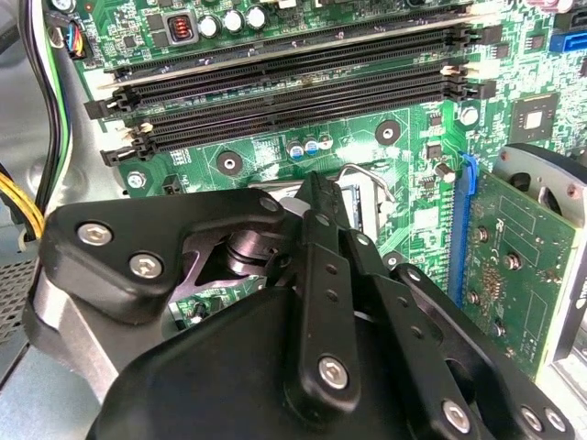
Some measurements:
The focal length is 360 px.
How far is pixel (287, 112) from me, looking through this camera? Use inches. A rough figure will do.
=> 6 inches
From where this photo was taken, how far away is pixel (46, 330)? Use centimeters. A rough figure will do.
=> 8 centimeters
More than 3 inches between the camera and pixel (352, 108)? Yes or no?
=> yes
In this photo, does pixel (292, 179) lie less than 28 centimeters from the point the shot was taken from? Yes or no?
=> yes
